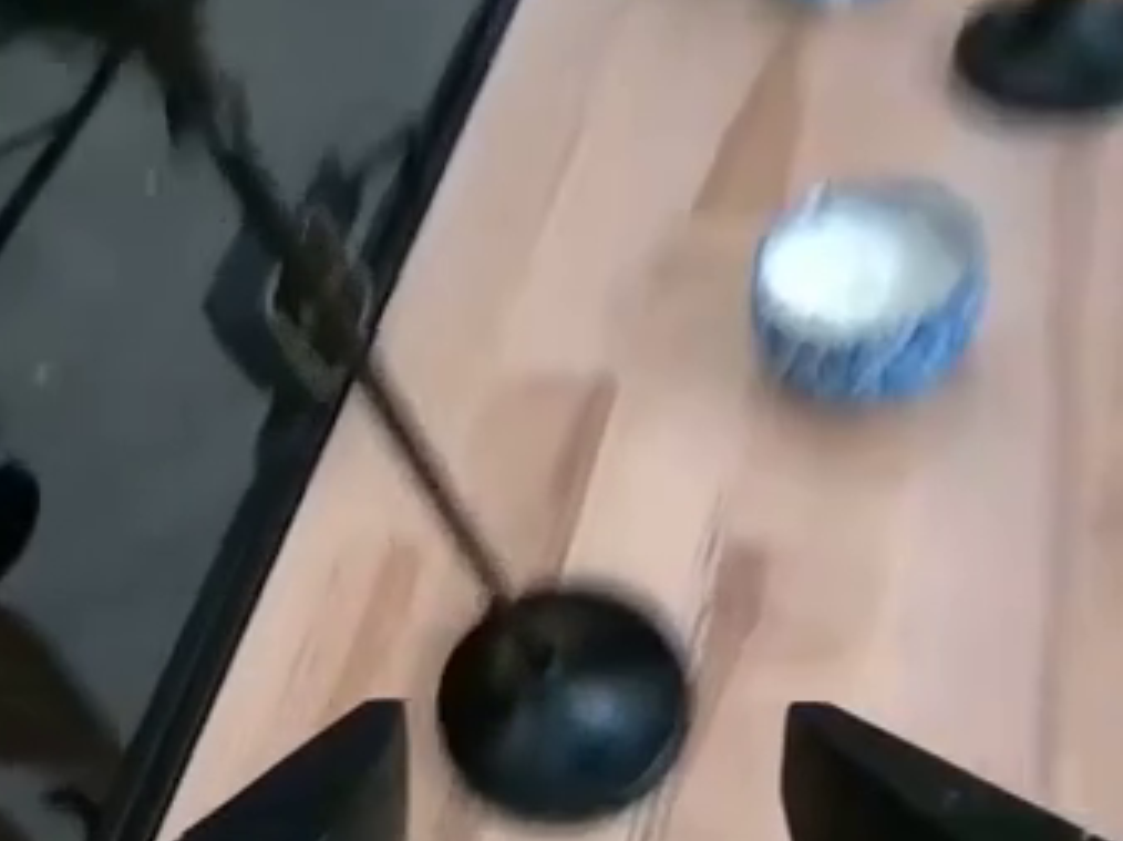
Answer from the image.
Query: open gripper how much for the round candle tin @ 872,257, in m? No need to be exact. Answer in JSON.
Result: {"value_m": 0.06}
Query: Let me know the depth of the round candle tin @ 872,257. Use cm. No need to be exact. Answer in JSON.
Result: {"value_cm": 29}
